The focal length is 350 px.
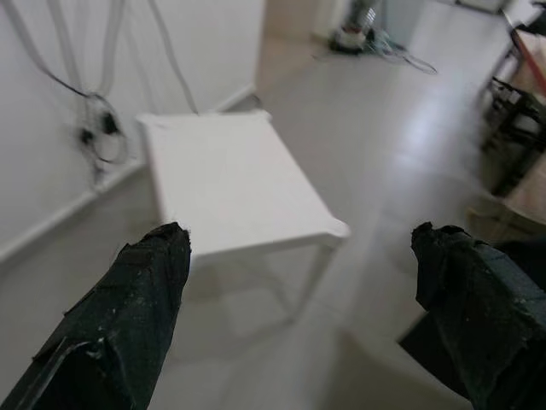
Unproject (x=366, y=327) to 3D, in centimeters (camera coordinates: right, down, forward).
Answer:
(27.2, 35.2, 99.8)

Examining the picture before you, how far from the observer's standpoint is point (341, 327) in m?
0.987

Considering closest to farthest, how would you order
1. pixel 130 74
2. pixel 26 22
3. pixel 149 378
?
pixel 149 378 → pixel 26 22 → pixel 130 74

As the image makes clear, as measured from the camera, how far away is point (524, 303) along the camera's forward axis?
0.216 feet

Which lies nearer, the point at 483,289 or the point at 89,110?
the point at 483,289

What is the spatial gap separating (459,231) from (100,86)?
1.070m

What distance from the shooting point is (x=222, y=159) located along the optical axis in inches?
33.17

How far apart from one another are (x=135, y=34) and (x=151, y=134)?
0.358 metres

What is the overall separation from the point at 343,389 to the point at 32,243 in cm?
93.0

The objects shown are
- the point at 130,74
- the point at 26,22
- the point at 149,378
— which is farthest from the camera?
the point at 130,74

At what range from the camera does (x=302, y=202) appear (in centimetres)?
78.2

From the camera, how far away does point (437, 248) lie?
90 mm

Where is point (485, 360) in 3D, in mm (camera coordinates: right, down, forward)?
(44, 31, 71)

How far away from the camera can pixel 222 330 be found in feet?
3.055

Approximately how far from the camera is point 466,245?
88 mm

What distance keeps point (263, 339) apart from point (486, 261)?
0.923m

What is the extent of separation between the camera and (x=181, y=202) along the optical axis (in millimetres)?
710

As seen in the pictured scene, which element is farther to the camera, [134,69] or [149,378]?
[134,69]

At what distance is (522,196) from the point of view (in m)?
0.783

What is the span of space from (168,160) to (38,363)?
78.4 cm

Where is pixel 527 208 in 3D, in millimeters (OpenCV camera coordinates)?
(561, 8, 760)

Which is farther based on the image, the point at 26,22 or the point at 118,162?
the point at 118,162

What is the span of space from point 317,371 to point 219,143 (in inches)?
24.91
